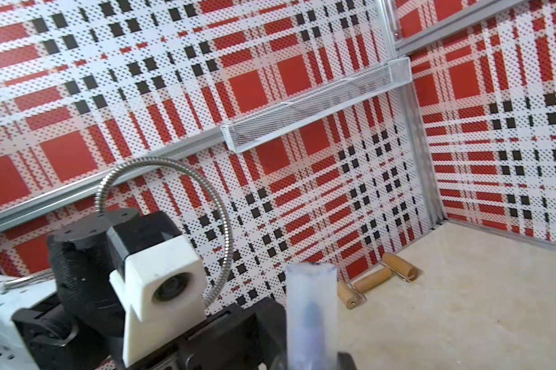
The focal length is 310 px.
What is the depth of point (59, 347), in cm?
25.1
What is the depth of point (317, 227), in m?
0.78
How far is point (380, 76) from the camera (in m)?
0.72
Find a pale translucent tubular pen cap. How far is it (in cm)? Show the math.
Location: (312, 279)
Endpoints: (286, 335), (337, 335)
Apparent size = 337 - 286 = 51 px
True size ≈ 1.4 cm
Depth = focal length · true size / apparent size = 310 · 1.4 / 51 = 8.5 cm
